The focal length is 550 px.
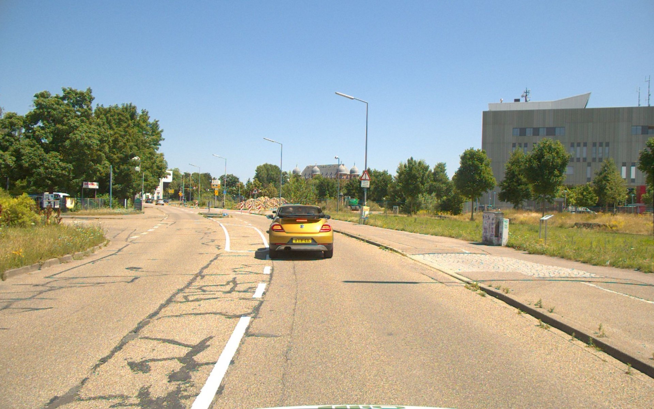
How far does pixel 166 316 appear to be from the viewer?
24.9 feet

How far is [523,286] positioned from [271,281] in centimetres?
479

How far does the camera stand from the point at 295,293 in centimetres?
944

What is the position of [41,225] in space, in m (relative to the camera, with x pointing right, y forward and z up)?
(-12.53, 23.67, -0.99)

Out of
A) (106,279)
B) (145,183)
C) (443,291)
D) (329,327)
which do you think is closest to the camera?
(329,327)

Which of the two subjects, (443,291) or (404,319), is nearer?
(404,319)

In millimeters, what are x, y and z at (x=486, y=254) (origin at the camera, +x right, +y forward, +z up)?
(4570, 16339, -1512)

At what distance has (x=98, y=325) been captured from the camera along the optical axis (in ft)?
23.3

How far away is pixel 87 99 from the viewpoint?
150 feet

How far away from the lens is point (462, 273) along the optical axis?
40.0ft

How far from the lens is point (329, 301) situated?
8.66m

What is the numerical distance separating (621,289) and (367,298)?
447 cm

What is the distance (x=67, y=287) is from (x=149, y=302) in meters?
2.68

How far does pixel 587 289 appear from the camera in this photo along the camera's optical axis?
9447mm

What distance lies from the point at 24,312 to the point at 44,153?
38.7 meters

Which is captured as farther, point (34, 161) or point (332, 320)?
point (34, 161)

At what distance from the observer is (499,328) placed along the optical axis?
22.6ft

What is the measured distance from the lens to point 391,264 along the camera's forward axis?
46.6 ft

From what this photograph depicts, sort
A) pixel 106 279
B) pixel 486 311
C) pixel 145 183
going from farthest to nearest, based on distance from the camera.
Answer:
pixel 145 183, pixel 106 279, pixel 486 311

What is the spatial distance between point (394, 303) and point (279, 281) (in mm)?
3087

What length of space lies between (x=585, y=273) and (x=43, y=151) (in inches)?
1624

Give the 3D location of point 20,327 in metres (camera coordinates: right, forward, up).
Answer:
(-3.97, 7.00, -1.53)

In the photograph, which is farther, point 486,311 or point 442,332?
point 486,311
